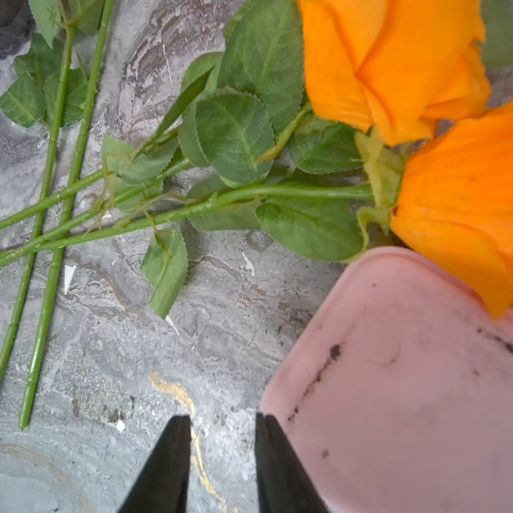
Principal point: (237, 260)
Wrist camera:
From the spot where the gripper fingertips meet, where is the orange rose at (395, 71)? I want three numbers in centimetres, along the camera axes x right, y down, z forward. (4.9, -10.1, -0.7)
